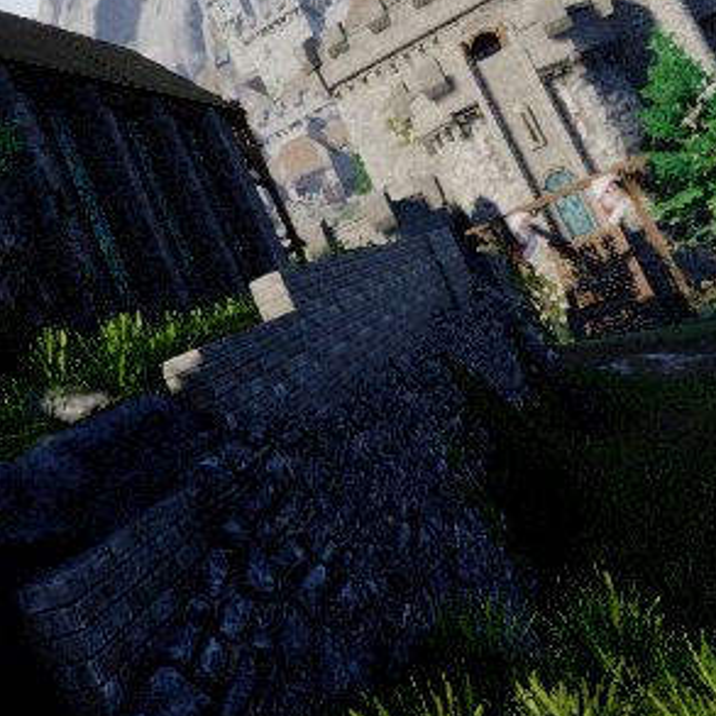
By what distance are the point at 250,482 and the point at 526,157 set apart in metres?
41.1

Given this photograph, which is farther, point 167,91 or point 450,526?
point 167,91

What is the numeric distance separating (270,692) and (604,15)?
45786mm

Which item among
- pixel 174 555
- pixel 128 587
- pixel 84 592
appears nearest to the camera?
pixel 84 592

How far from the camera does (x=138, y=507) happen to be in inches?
264

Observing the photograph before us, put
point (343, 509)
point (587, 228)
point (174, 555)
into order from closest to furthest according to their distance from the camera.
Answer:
point (174, 555) < point (343, 509) < point (587, 228)

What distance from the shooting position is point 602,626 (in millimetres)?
7496

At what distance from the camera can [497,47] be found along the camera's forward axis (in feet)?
213

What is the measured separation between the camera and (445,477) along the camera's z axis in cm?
1297

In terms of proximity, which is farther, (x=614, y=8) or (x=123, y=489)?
(x=614, y=8)

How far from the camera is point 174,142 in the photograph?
19.0 meters

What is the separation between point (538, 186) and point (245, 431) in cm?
4039

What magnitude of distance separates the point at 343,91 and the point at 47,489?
4869 centimetres

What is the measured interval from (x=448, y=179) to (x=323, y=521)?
43.9m

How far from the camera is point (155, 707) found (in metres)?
5.68

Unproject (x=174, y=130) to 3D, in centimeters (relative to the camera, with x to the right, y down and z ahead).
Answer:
(-470, -588, 1915)

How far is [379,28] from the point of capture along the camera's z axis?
1918 inches

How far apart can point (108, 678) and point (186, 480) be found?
207 centimetres

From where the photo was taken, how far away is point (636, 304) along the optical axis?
115 ft

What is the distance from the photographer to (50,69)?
1450cm

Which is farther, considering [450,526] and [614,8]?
[614,8]

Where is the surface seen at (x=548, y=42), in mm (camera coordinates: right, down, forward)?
(10211, -17432, 43711)

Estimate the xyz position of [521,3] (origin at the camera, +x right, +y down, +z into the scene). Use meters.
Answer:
(9.64, -21.36, 47.12)
